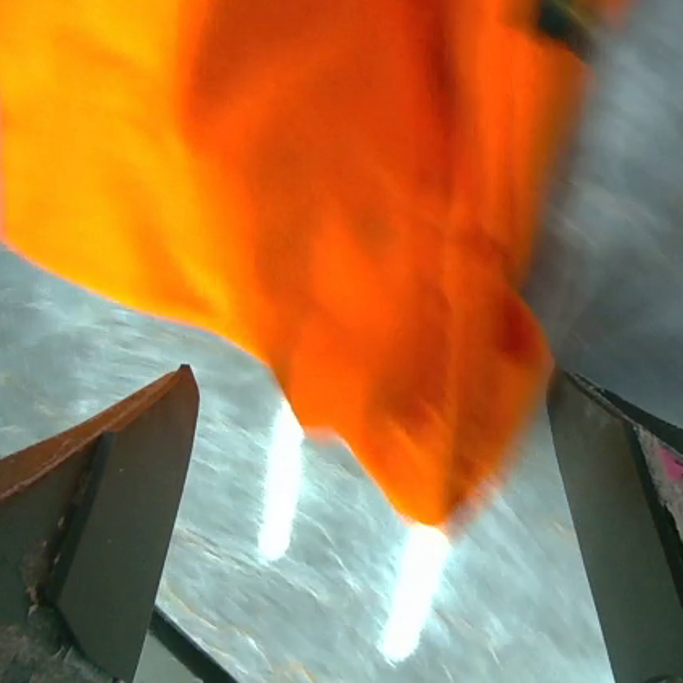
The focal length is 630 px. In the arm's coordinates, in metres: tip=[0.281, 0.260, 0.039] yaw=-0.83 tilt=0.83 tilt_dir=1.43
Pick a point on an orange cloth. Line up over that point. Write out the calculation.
Orange cloth: at (210, 131)
Spot straight below the gripper: (393, 374)
Error right in the picture ≈ -0.045 m
Error up in the picture ≈ 0.059 m
Picture right, in the arm's axes = (cos(yaw), sin(yaw)) = (cos(-0.83), sin(-0.83)) = (0.675, -0.738)
Picture up, in the arm's axes = (-sin(yaw), cos(yaw)) = (0.738, 0.675)
Move = error right * picture right + error up * picture up = -0.045 * (0.675, -0.738) + 0.059 * (0.738, 0.675) = (0.013, 0.073) m
Goal = tip + move = (0.281, 0.260) + (0.013, 0.073) = (0.294, 0.333) m
Length of the move = sqrt(0.013^2 + 0.073^2) = 0.074 m
Lined up already (within 0.02 m)? 0.074 >= 0.02, so no
